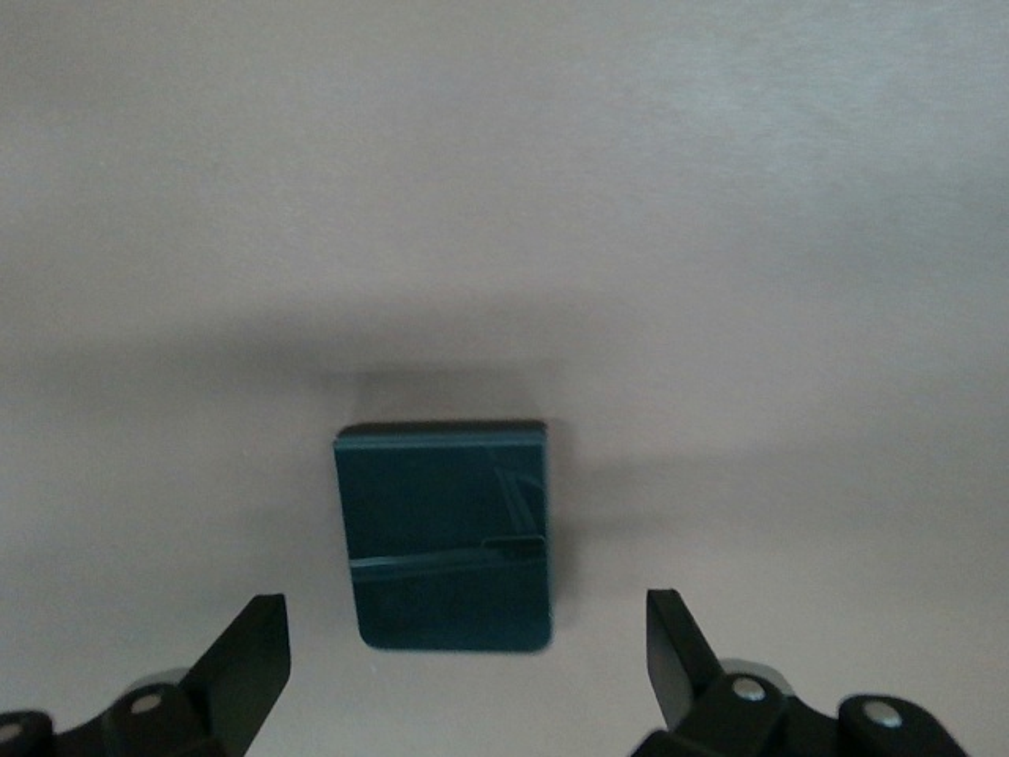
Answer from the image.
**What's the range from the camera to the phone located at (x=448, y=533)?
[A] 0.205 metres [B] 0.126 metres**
A

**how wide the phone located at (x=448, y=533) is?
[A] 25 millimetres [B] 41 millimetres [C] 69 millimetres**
C

